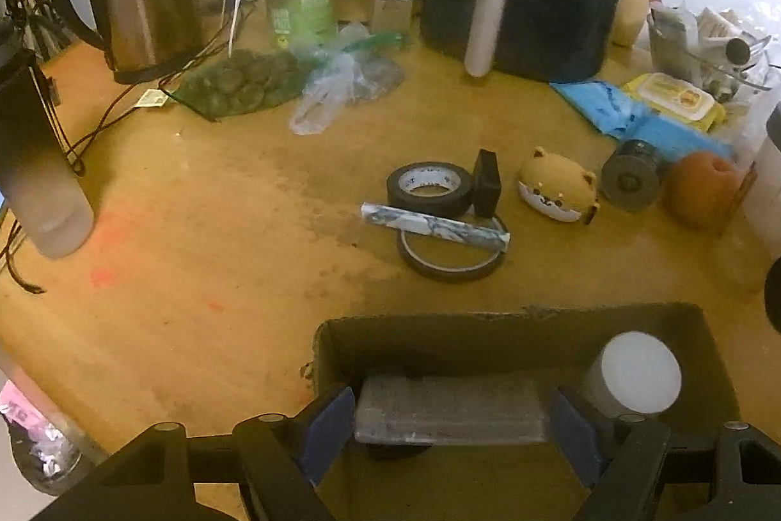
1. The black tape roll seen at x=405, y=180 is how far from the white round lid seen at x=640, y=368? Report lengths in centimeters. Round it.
About 25 cm.
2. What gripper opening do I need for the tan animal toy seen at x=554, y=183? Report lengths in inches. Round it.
Best guess: 2 in.
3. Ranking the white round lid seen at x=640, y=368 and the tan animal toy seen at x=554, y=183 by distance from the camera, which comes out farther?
The tan animal toy is the farther one.
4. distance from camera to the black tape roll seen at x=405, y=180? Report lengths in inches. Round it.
16 in, roughly.
